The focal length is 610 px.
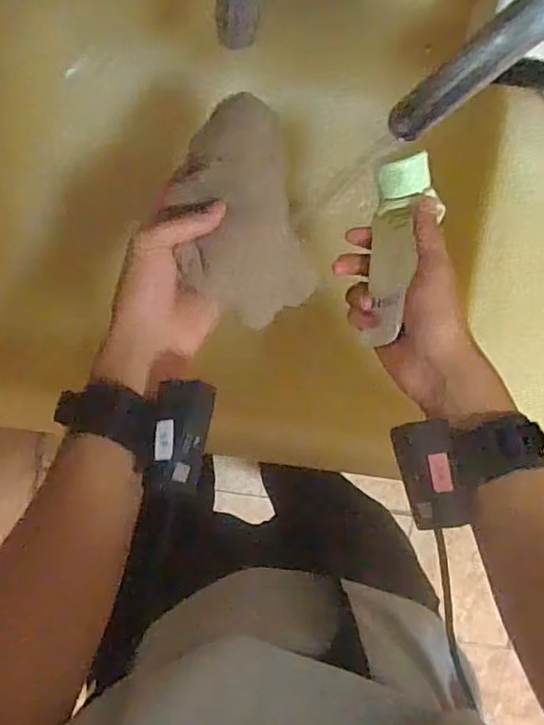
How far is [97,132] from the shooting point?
0.626m

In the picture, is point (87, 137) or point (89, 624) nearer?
point (89, 624)

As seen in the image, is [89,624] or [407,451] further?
[407,451]

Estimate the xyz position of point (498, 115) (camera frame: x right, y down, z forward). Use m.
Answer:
(0.191, -0.210, 0.572)

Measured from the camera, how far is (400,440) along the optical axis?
412 millimetres

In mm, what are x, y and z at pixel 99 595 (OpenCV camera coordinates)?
(-108, 146, 359)

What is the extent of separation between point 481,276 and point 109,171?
38.5 cm

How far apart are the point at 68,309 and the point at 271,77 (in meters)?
0.324

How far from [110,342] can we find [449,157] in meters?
0.370

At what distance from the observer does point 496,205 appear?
58.3 centimetres

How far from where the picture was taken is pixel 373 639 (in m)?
0.426

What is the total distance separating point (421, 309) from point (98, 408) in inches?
9.12

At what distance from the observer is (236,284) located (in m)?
0.451

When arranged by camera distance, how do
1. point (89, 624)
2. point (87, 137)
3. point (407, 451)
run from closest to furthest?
point (89, 624)
point (407, 451)
point (87, 137)

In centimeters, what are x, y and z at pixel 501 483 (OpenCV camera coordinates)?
(14.4, 7.9, 40.4)

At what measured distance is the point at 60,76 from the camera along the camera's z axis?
587 mm

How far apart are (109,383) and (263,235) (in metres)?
0.158

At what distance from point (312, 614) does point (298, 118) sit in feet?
1.682

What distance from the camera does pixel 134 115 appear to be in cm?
64.2

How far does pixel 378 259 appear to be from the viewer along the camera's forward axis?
50.5cm

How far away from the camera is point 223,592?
48.7cm

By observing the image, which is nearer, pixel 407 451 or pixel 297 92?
pixel 407 451

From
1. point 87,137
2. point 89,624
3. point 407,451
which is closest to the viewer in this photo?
point 89,624
